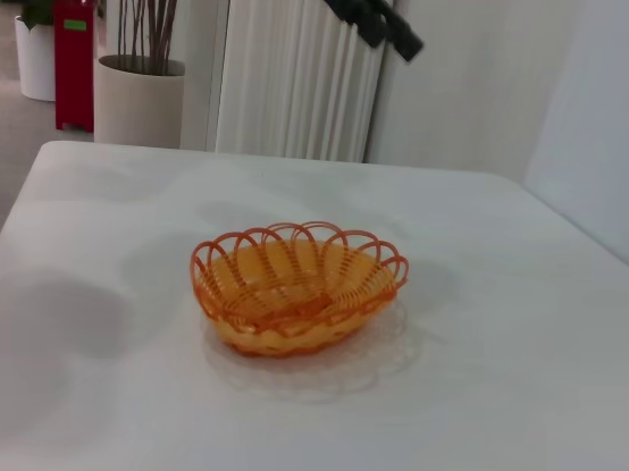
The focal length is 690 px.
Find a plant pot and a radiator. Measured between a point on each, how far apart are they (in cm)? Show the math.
Plant pot: at (134, 98), depth ≈ 213.8 cm
Radiator: at (294, 75), depth ≈ 161.2 cm
Offset in the image plane ≈ 48.5 cm
Depth offset = 213.8 - 161.2 = 52.6 cm
Straight-line distance = √(offset in the image plane² + depth offset²) = √(48.5² + 52.6²) = 71.5 cm
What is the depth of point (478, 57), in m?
1.063
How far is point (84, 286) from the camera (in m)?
0.521
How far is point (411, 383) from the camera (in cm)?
45.8
